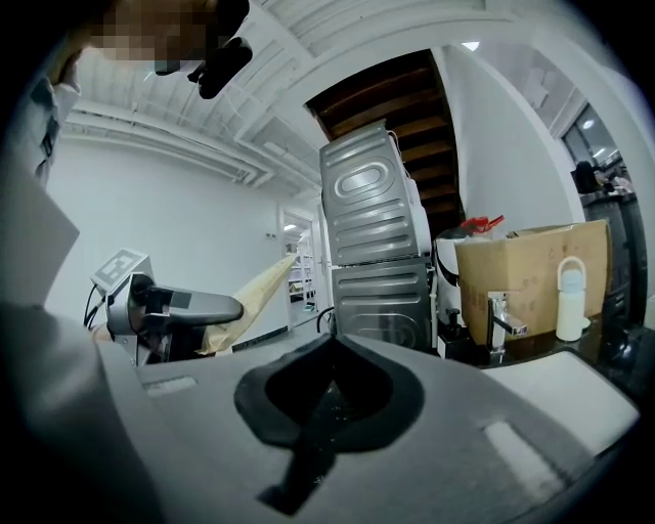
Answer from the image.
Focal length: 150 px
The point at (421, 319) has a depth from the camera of 25.5 inches.
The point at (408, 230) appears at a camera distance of 27.3 inches.
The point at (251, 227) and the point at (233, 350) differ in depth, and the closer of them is the point at (233, 350).
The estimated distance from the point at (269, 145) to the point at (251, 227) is 44.5 inches.
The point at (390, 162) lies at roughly 29.2 inches from the camera.
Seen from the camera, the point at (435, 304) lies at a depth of 24.8 inches.
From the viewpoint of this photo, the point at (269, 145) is 60.4 inches away.
